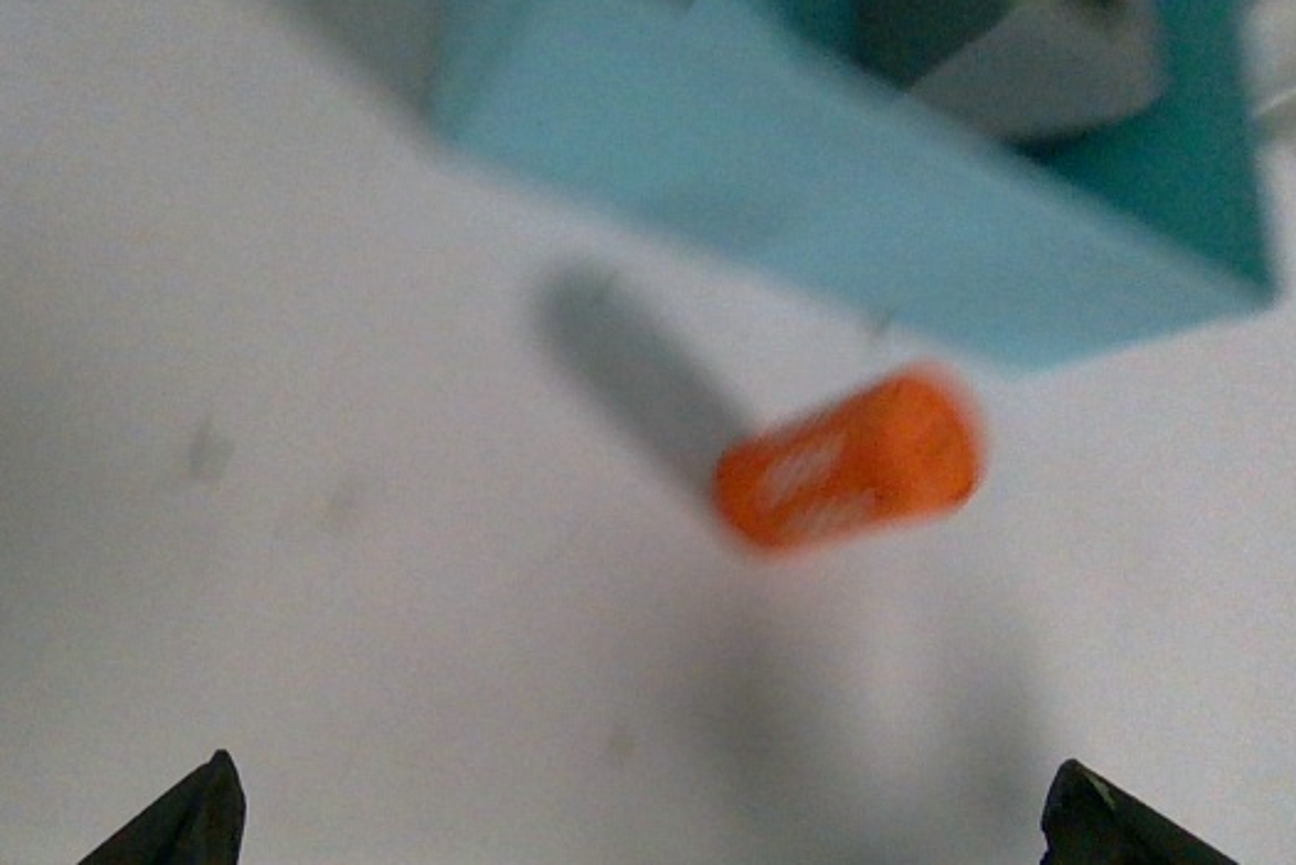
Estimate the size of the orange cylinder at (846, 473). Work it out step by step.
Physical size: about 8.6 cm
Endpoints: (730, 524), (976, 418)
Apparent size = sqrt((976 - 730)^2 + (524 - 418)^2) = 268 px
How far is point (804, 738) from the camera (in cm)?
35.9
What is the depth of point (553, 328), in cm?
33.8
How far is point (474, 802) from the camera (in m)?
0.295
